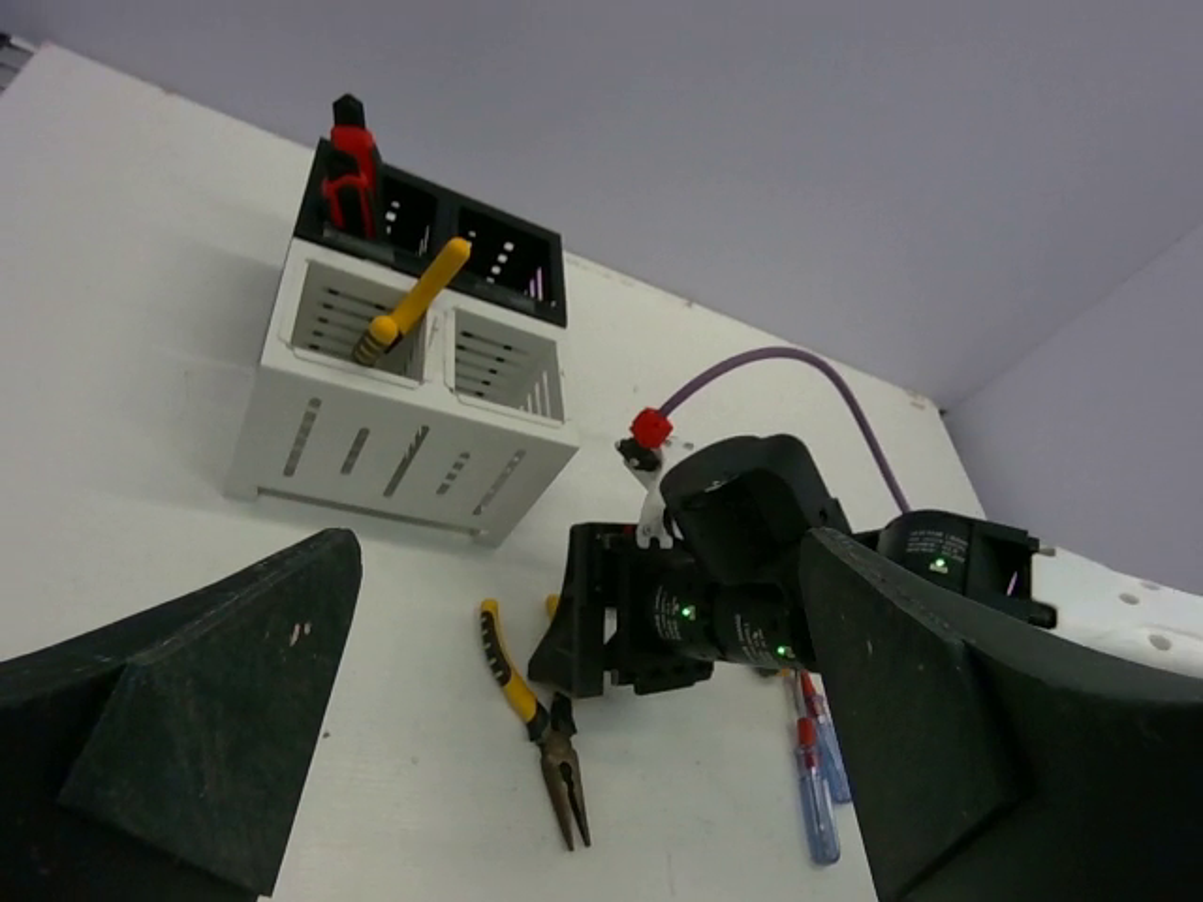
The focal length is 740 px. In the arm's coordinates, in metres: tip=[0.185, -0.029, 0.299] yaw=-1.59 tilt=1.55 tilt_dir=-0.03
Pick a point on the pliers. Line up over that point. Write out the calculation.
Pliers: pixel (549, 728)
Spot straight below the gripper: (286, 829)
Offset right in the image ≈ 0.143 m
Offset up in the image ≈ 0.073 m
Image right, in the arm's axes = (cos(yaw), sin(yaw)) = (cos(-1.59), sin(-1.59)) = (-0.019, -1.000)
Image up, in the arm's axes = (-sin(yaw), cos(yaw)) = (1.000, -0.019)
Move = offset right × image right + offset up × image up = 0.143 × (-0.019, -1.000) + 0.073 × (1.000, -0.019) = (0.070, -0.144) m
New position = tip + move = (0.185, -0.029) + (0.070, -0.144) = (0.255, -0.173) m
Length of the move = √(0.070² + (-0.144)²) = 0.160 m
Lined up before moving (within 0.02 m)? 0.160 ≥ 0.02, so no
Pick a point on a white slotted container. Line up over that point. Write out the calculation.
White slotted container: pixel (453, 433)
Spot straight below the gripper: (286, 829)
Offset right in the image ≈ 0.025 m
Offset up in the image ≈ 0.196 m
Image right, in the arm's axes = (cos(yaw), sin(yaw)) = (cos(-1.59), sin(-1.59)) = (-0.019, -1.000)
Image up, in the arm's axes = (-sin(yaw), cos(yaw)) = (1.000, -0.019)
Move = offset right × image right + offset up × image up = 0.025 × (-0.019, -1.000) + 0.196 × (1.000, -0.019) = (0.196, -0.029) m
New position = tip + move = (0.185, -0.029) + (0.196, -0.029) = (0.381, -0.058) m
Length of the move = √(0.196² + (-0.029)²) = 0.198 m
Lined up before moving (within 0.02 m)? 0.198 ≥ 0.02, so no
